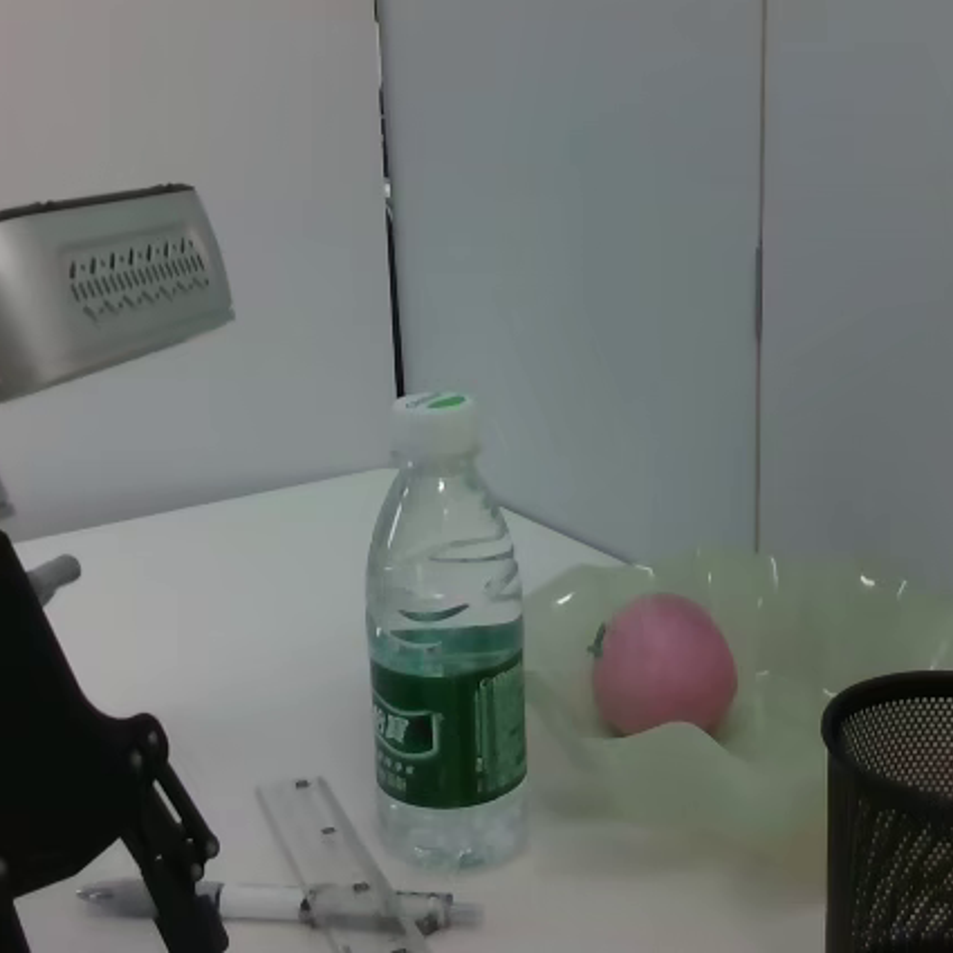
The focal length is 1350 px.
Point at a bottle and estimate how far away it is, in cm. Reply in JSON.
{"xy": [442, 577], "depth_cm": 49.5}
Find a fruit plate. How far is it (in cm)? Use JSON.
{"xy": [812, 628], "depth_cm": 66.0}
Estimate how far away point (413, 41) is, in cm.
94.4
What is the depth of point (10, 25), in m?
0.86
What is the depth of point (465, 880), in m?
0.52
